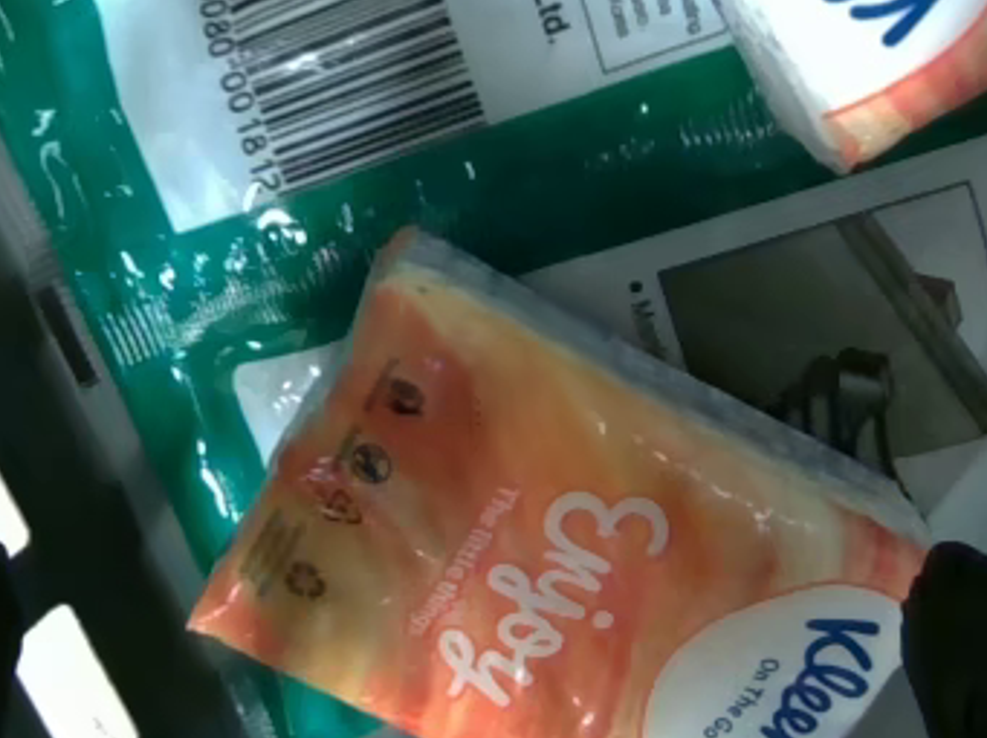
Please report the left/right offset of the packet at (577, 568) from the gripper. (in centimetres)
right: 1.5
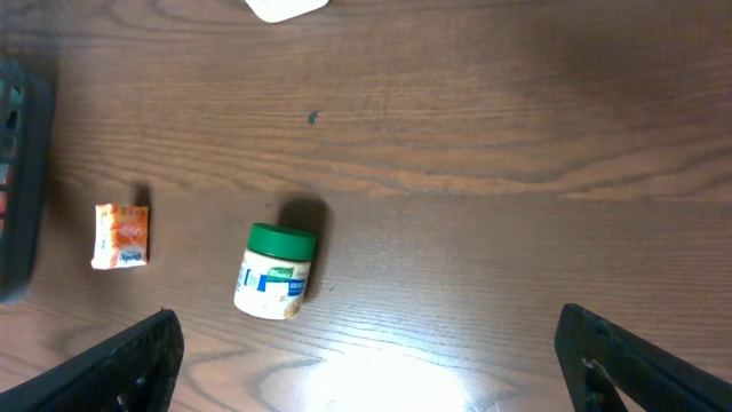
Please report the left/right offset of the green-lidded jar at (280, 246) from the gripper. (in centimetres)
left: 7.8
